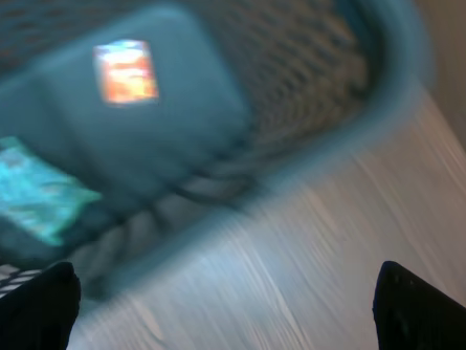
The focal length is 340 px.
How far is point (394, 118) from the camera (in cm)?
22.0
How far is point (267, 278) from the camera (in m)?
0.474
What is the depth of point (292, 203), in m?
0.494
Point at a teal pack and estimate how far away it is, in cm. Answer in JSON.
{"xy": [22, 189], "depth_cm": 39.4}
